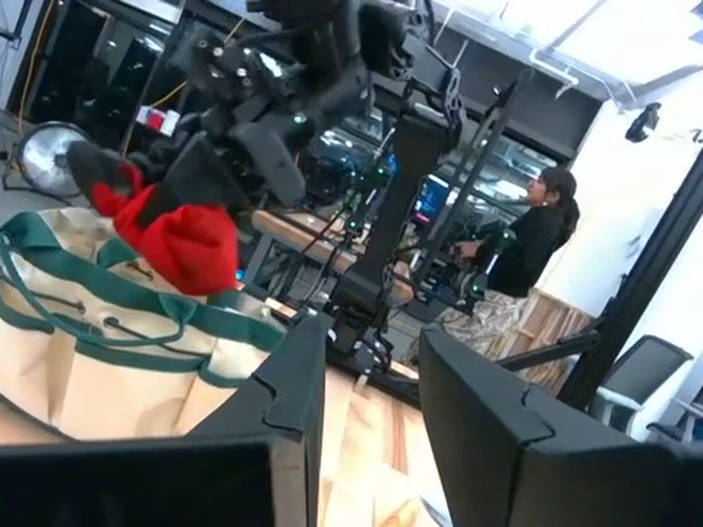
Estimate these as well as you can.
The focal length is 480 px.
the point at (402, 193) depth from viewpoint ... 70.6 cm
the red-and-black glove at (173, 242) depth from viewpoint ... 33.3 cm
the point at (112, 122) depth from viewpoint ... 463.9 cm
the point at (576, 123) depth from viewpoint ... 464.5 cm
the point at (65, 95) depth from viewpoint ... 464.2 cm
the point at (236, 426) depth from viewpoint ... 6.2 cm
